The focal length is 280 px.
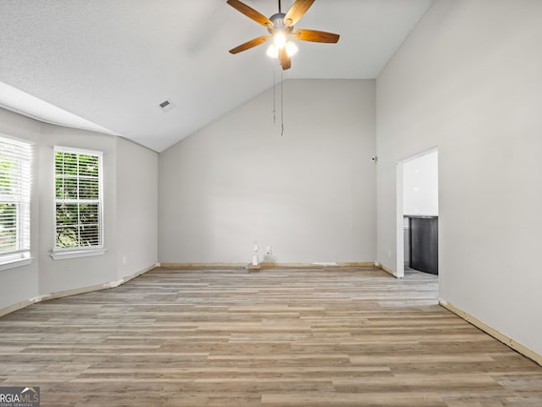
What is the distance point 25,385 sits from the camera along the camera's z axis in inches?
82.8

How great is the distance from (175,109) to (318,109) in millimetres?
2886

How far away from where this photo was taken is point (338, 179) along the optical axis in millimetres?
5872

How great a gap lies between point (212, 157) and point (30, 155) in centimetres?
292

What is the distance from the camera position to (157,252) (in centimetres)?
600

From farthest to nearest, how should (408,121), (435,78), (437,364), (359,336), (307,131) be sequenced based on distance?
(307,131) → (408,121) → (435,78) → (359,336) → (437,364)

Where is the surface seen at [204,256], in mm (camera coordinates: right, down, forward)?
(-1391, 1120, 5975)

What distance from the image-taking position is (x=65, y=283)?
4163 millimetres

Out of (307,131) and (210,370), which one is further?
(307,131)

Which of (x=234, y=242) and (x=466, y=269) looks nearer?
(x=466, y=269)

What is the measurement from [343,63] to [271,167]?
94.7 inches

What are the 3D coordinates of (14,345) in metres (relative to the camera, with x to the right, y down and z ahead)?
(-2.37, 1.31, 2.72)

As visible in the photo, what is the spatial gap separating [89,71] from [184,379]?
3.14 meters

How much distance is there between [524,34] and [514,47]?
0.11 m

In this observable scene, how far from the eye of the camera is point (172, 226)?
5998mm

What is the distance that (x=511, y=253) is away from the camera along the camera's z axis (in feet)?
7.89

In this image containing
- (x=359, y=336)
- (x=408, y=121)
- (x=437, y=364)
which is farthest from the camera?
(x=408, y=121)

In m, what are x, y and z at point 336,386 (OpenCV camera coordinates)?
(0.46, 1.29, 1.95)

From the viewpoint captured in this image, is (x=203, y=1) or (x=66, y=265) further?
(x=66, y=265)

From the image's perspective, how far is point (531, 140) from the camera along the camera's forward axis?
219cm

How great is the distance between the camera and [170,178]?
603cm

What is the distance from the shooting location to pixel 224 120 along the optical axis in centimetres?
601

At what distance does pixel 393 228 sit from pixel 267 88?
3809 mm
